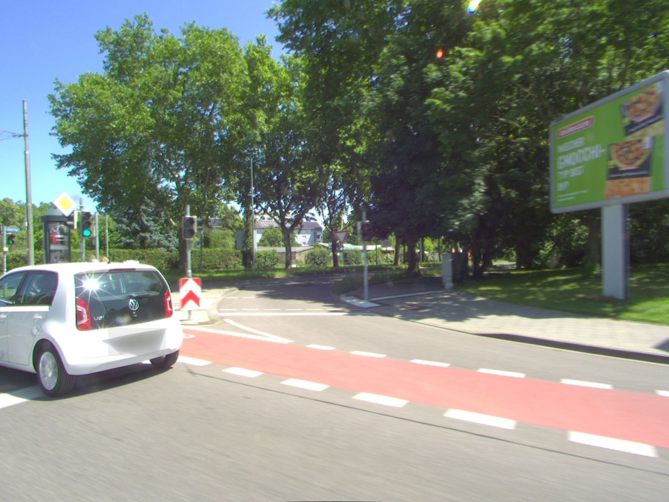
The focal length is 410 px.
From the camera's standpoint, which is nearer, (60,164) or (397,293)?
(397,293)

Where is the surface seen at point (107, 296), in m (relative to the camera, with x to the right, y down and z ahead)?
(-2.63, 0.51, 4.71)

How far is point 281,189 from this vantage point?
43.9m

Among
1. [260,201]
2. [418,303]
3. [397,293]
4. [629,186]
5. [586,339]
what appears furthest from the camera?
[260,201]

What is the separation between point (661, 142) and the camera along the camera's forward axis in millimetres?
9909

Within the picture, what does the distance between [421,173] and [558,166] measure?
562 centimetres

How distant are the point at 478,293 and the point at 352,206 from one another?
43.3m

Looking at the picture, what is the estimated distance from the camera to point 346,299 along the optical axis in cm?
1728

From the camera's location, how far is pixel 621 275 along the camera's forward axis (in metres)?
11.0

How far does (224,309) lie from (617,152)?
11839 mm

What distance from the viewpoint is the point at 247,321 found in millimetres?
10244

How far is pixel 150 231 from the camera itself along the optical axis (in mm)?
48575

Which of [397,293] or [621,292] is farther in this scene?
[397,293]

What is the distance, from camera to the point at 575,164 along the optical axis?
12465 millimetres

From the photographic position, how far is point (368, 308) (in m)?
14.0

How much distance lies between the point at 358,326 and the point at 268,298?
25.7 feet

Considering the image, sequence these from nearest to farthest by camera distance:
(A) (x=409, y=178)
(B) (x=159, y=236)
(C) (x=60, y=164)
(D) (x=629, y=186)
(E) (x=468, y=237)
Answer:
(D) (x=629, y=186) < (A) (x=409, y=178) < (E) (x=468, y=237) < (C) (x=60, y=164) < (B) (x=159, y=236)

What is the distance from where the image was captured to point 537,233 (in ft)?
68.7

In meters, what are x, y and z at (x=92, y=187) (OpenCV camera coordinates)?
(-19.72, -4.97, 33.31)

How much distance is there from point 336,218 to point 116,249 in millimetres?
27845

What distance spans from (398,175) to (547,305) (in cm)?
1049

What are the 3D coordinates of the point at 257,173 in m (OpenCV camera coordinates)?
(-6.81, -6.55, 36.27)

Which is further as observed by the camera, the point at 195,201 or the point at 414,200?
the point at 195,201
